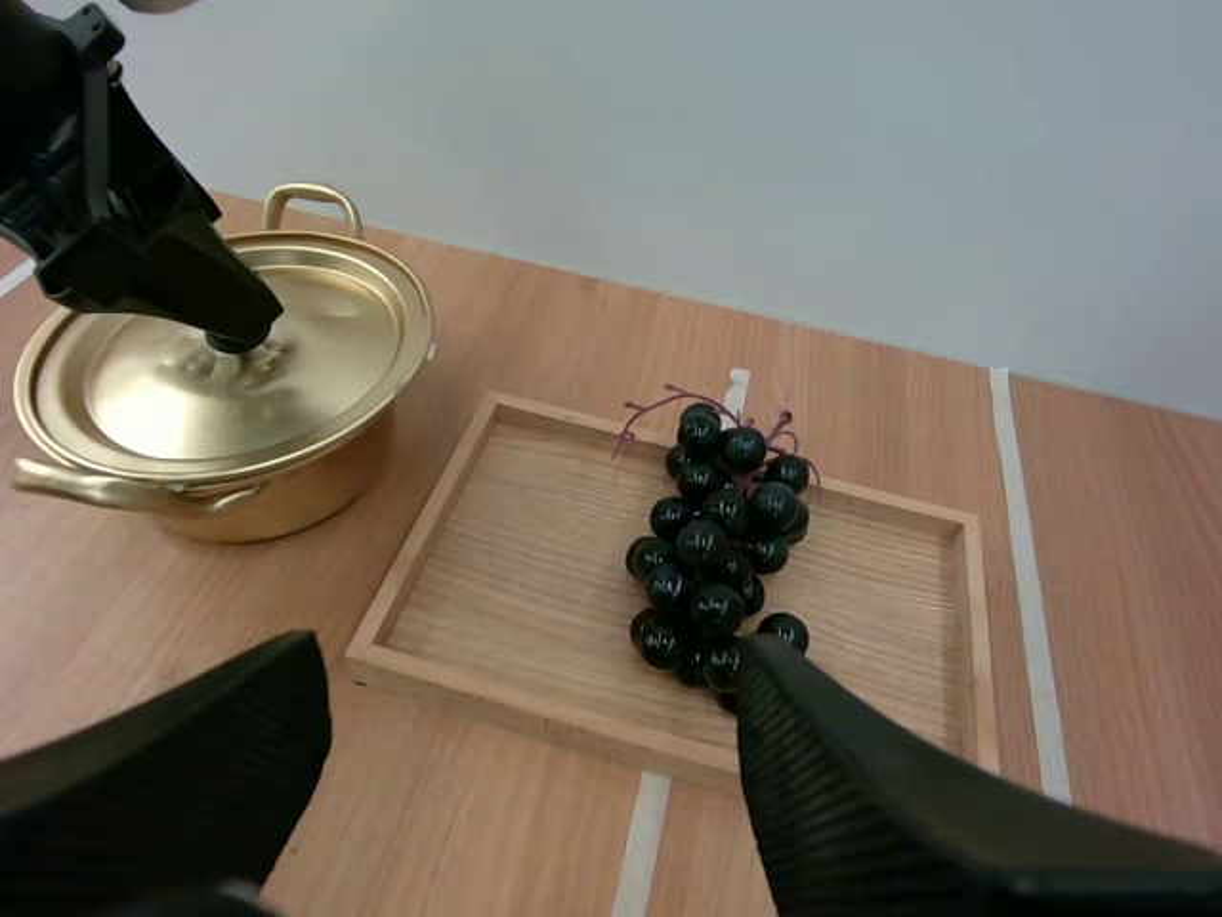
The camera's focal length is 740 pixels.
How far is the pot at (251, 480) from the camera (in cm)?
30.1
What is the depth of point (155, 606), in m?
0.324
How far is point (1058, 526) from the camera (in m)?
0.397
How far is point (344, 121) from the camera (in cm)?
46.1
